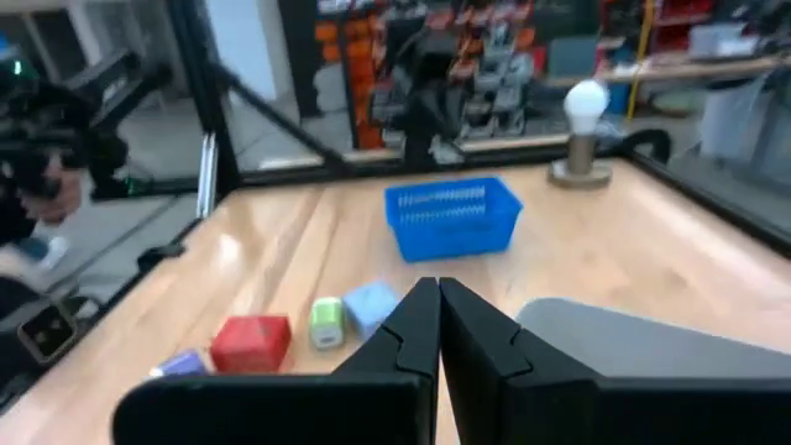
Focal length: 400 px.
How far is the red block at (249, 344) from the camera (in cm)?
32.2
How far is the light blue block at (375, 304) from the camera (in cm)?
36.0
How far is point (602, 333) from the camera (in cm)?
25.2
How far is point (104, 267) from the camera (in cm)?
239.3
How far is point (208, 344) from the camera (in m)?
0.38
